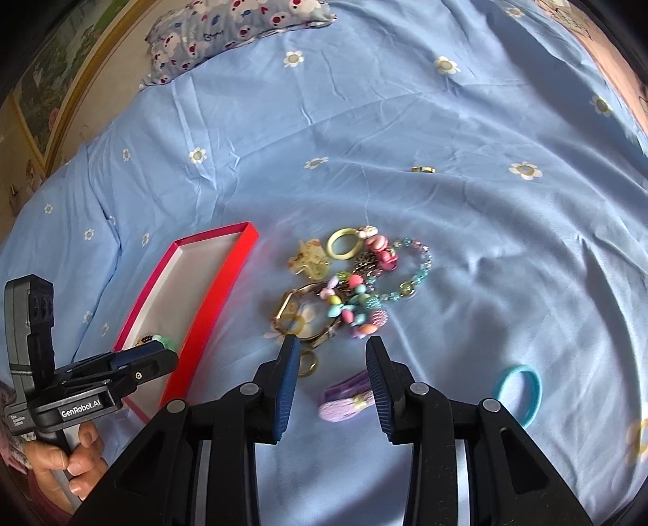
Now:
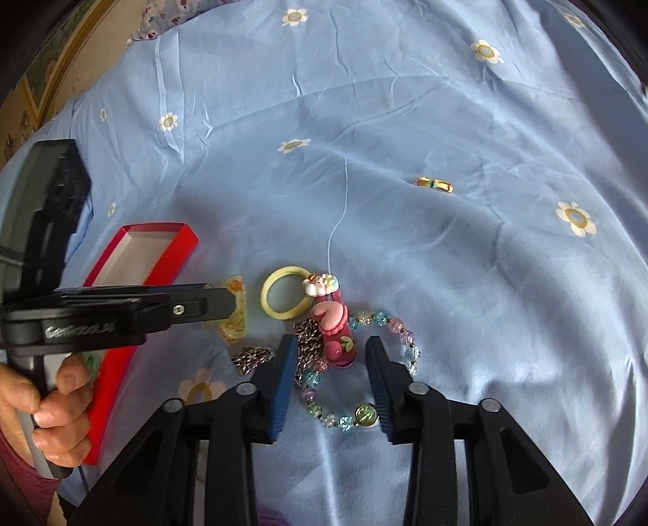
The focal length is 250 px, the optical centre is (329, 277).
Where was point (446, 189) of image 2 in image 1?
[431, 170]
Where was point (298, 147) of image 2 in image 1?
[320, 163]
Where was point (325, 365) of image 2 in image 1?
[379, 272]
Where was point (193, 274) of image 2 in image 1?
[263, 255]
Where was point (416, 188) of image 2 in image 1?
[412, 173]
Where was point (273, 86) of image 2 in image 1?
[287, 118]
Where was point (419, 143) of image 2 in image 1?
[408, 146]
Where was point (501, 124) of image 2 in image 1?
[465, 120]
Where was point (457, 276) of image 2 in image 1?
[445, 212]
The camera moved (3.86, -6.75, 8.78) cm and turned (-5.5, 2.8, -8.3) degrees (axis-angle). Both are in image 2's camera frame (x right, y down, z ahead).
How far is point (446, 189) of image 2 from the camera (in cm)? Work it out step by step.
Same point in image 1: (431, 170)
Lens distortion: too large to triangulate
Estimated depth ≈ 16.9 cm
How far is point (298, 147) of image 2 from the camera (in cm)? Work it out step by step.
Same point in image 1: (320, 163)
Lens distortion: too large to triangulate
Estimated depth ≈ 29.2 cm
